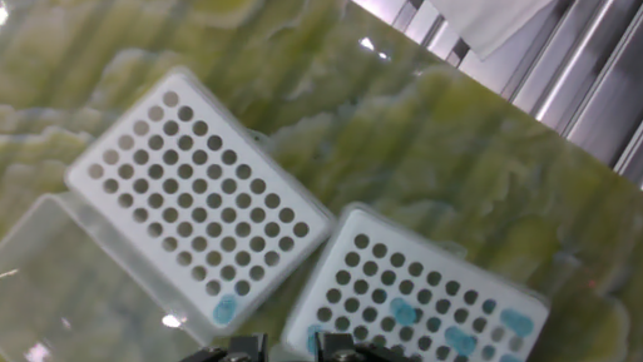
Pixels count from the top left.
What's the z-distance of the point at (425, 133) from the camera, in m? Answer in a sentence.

The depth of the point at (425, 133) is 0.348 m.

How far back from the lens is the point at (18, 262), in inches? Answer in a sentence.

The depth of the point at (18, 262) is 13.1 in.

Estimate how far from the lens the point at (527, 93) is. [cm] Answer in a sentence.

From the viewpoint of this photo, the point at (527, 93) is 35.5 cm away.

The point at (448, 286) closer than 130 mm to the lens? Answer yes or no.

No

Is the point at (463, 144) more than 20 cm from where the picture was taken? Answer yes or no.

Yes

